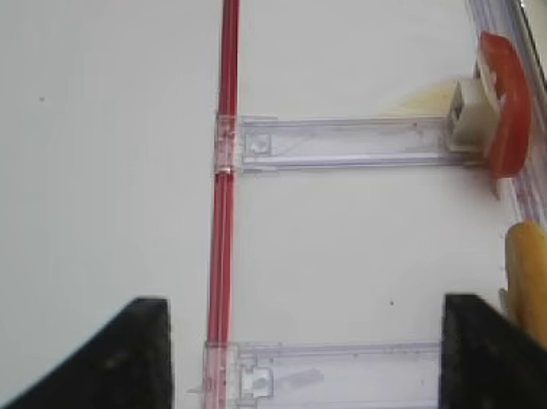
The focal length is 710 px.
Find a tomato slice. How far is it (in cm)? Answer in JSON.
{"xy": [508, 149], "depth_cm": 35.8}
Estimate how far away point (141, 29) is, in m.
0.47
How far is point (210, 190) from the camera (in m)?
0.40
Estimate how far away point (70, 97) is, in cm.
43.3
